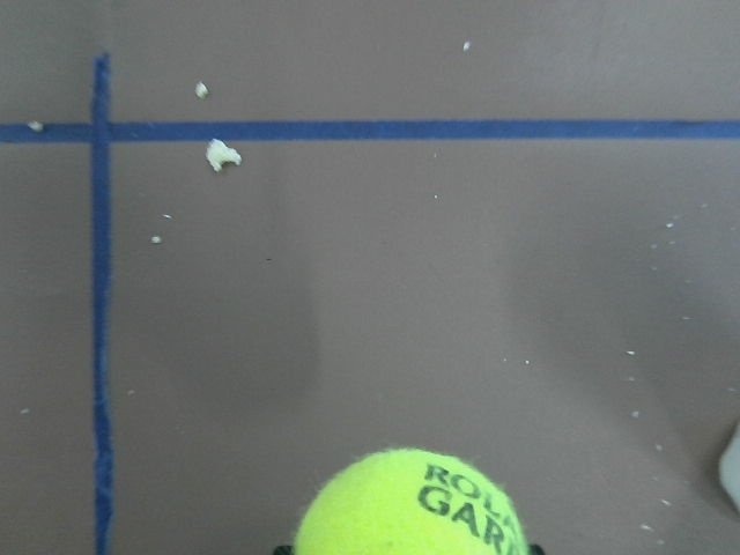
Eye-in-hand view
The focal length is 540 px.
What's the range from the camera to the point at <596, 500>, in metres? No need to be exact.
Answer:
Roughly 0.27 m.
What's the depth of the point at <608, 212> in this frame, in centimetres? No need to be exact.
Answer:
I'd say 28 cm.
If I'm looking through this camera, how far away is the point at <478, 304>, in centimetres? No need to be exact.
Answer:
The depth is 27 cm.
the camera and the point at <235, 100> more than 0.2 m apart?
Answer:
Yes.
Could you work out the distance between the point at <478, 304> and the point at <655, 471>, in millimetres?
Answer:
Around 125 mm, point to point.
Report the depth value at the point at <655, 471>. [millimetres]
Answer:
It's about 274 mm away.
